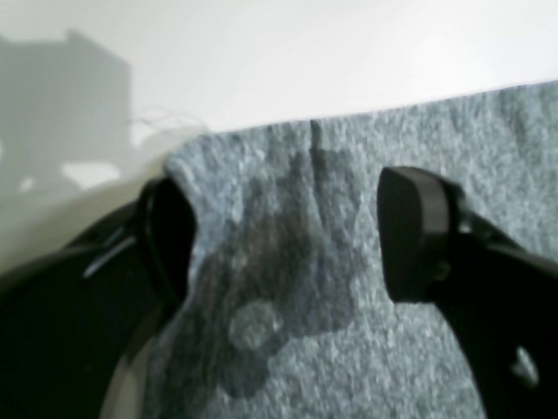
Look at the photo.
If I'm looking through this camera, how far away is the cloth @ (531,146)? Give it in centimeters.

Approximately 15.8 cm

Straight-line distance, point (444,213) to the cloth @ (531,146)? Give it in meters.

Approximately 0.133 m

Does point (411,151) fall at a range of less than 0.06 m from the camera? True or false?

False

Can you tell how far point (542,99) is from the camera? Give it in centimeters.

Approximately 15.9 cm

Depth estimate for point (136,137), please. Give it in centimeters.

Approximately 11.5 cm

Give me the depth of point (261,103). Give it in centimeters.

Approximately 12.5 cm

